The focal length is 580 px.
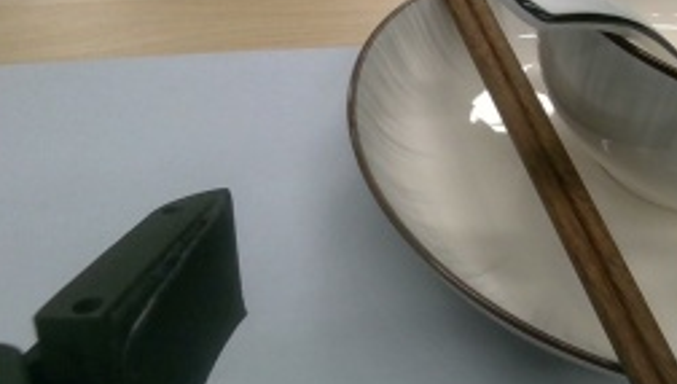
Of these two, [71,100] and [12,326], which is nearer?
[12,326]

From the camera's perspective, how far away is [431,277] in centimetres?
16.9

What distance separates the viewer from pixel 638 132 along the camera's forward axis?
13.3cm

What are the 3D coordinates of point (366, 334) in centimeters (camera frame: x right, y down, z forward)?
(0.8, 3.8, 15.8)

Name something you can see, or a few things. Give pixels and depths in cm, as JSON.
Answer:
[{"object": "white ceramic spoon", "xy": [573, 6], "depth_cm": 10.8}]

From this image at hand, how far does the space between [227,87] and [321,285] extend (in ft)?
0.322

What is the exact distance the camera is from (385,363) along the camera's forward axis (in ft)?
0.500

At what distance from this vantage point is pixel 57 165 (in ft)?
0.664

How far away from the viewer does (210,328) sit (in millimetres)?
90

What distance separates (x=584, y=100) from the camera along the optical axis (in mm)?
143

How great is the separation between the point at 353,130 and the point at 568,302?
76 mm

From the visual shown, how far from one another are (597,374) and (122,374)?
0.124 m

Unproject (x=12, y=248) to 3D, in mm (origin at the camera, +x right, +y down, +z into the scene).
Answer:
(-94, 16, 181)

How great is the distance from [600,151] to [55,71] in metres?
0.201

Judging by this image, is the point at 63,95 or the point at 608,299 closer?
the point at 608,299

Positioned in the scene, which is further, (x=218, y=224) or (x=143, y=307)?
(x=218, y=224)

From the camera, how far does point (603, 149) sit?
15.0cm

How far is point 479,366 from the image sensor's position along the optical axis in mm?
150
